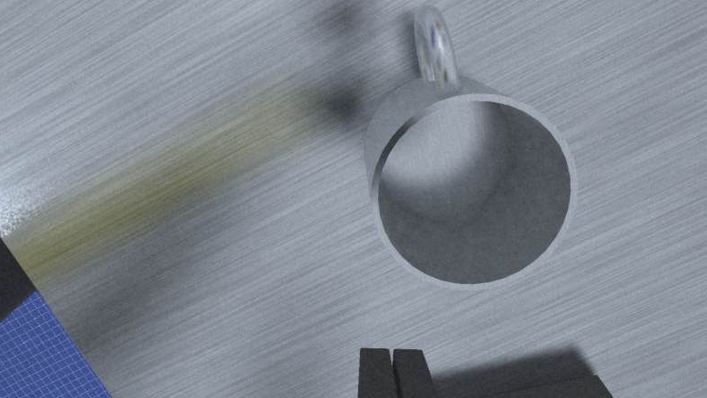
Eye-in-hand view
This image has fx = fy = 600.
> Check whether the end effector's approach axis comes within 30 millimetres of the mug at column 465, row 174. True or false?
false
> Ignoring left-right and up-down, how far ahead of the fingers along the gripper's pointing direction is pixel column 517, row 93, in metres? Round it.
0.19 metres
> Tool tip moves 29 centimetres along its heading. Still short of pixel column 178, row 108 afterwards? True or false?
false
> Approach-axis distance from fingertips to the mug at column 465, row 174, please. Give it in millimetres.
187 millimetres
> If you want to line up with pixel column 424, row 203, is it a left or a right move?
right
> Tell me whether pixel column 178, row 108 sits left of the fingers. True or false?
true
